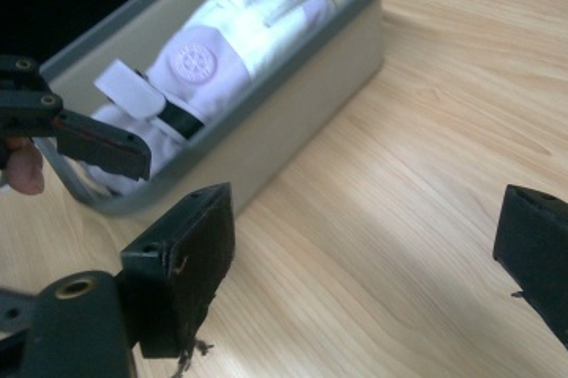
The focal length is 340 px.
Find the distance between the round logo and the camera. About 26.0 centimeters.
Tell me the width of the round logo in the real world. Best guess: 3.1 centimeters.
